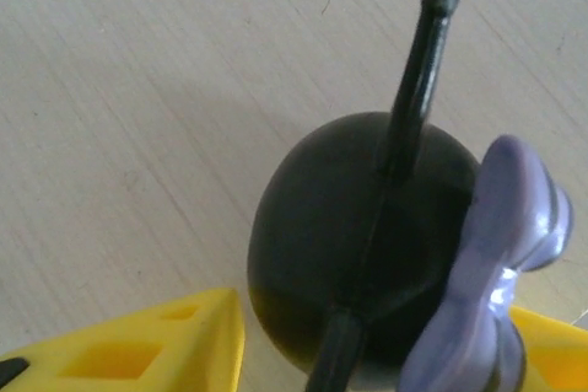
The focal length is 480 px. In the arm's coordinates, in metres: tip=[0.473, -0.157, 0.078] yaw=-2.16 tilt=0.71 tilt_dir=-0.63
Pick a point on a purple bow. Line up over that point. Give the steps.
Purple bow: at (474, 315)
Spot straight below the gripper: (344, 317)
Gap right in the image ≈ 0.015 m
Gap up in the image ≈ 0.004 m
Image right, in the arm's axes = (cos(yaw), sin(yaw)) = (cos(-2.16), sin(-2.16)) = (-0.556, -0.831)
Image up, in the arm's axes = (-sin(yaw), cos(yaw)) = (0.831, -0.556)
Move = gap right · image right + gap up · image up = 0.015 · (-0.556, -0.831) + 0.004 · (0.831, -0.556) = (-0.005, -0.015) m
Target = tip + move = (0.473, -0.157) + (-0.005, -0.015) = (0.468, -0.172) m
Distance to move = √((-0.005)² + (-0.015)²) = 0.016 m
Lined up before moving (within 0.02 m)? 0.016 < 0.02, so yes
